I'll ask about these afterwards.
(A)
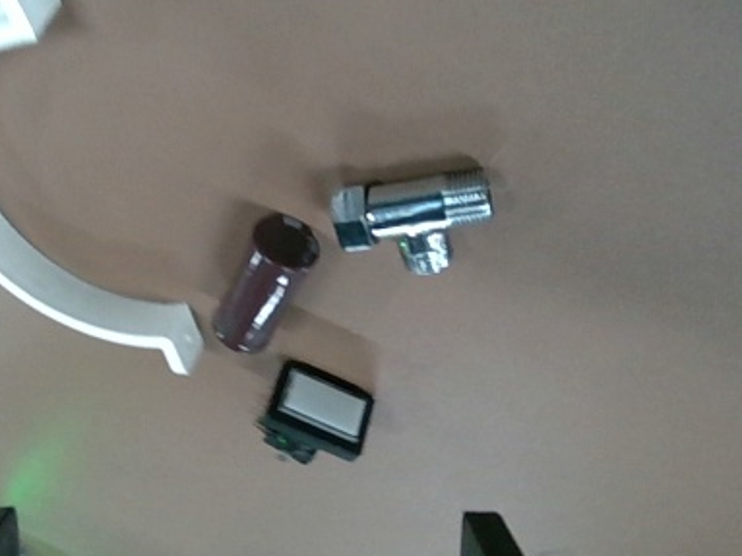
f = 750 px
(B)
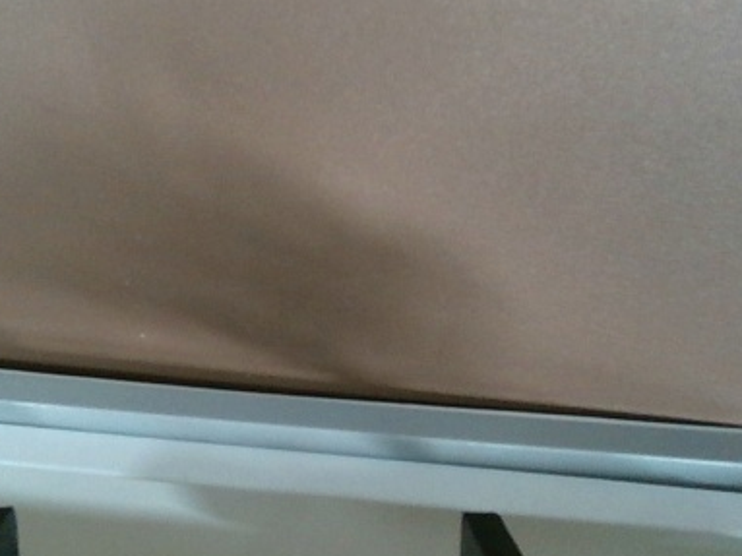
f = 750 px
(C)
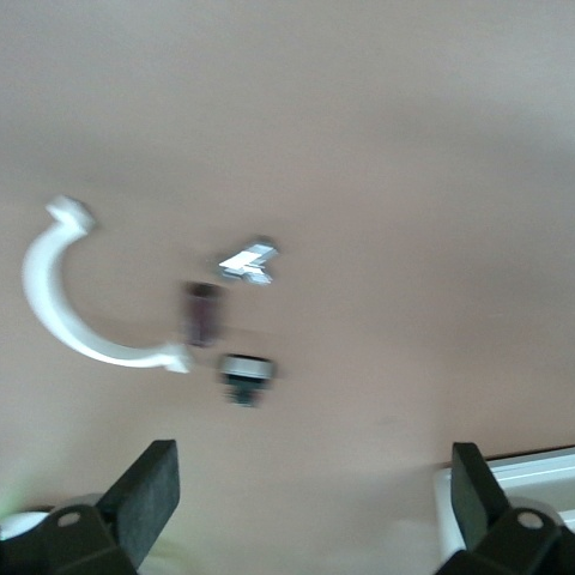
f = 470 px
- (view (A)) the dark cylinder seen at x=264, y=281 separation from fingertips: 6.0 inches
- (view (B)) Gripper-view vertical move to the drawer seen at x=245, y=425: up
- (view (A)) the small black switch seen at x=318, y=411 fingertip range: 7.9 inches
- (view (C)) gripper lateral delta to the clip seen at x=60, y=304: left: 11.0 inches
